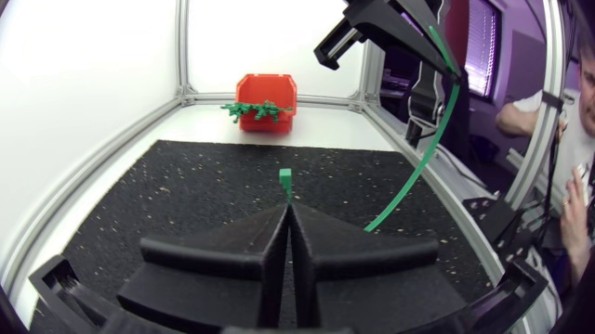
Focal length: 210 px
depth from camera for the point at 325,239
Answer in centimetres.
=> 5.1
camera distance: the point at 191,81 less than the point at 118,237? True or false?
=> false
Guess how far the point at 368,303 is from the lens. Answer in centimetres.
=> 2.9
I want to know how far the point at 405,63 is from the camera. Answer in centimetres.
=> 167.1
the camera and the point at 362,198 more than 14 centimeters apart? True or false?
=> true
What's the z-distance of the point at 157,151 from the camera in centimetres?
=> 39.3
I'd like to know the distance between the point at 368,303 and the point at 118,237. Answer in centimetres.
=> 29.7
